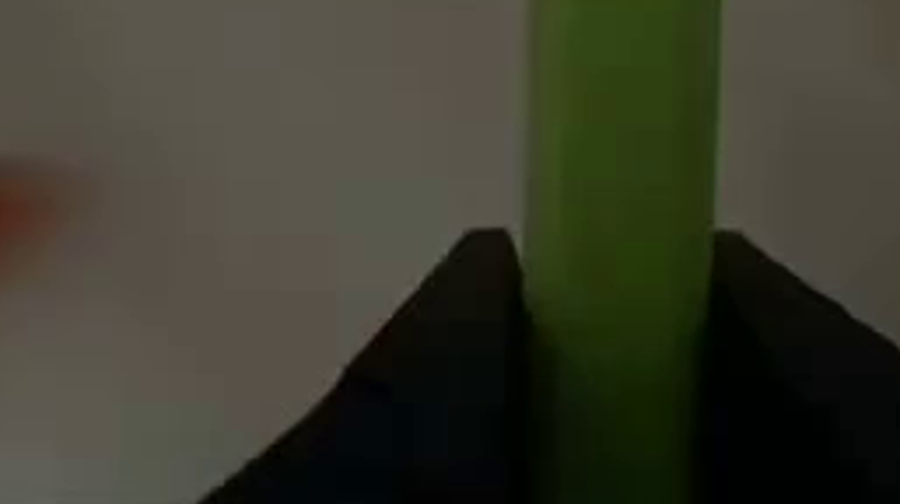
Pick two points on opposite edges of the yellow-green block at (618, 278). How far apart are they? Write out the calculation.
Actual span ≈ 1.4 cm
Edge pixels: (526, 275), (708, 281)
Span in pixels = √((708 − 526)² + (281 − 275)²) = 182 px
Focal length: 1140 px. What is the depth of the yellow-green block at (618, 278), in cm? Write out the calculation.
Depth = focal length × actual span ÷ span in pixels = 1140 × 1.4 ÷ 182 = 8.8 cm
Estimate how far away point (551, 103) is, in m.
0.09
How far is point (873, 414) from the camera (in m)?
0.07
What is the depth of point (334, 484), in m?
0.06
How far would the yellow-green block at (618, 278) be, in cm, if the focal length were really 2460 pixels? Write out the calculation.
Depth = focal length × actual span ÷ span in pixels = 2460 × 1.4 ÷ 182 = 18.9 cm
